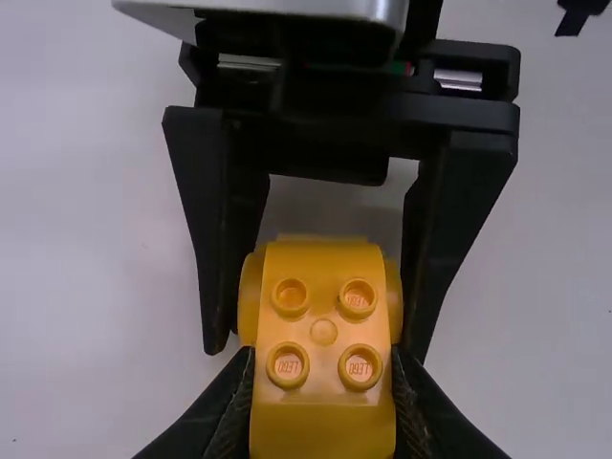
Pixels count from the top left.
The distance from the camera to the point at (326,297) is 9.2 centimetres.
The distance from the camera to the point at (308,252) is 10.0 centimetres.
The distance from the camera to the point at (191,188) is 11.2 centimetres.
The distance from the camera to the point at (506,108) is 10.0 centimetres.
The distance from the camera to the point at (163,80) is 22.1 centimetres.
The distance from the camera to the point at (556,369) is 14.1 centimetres.
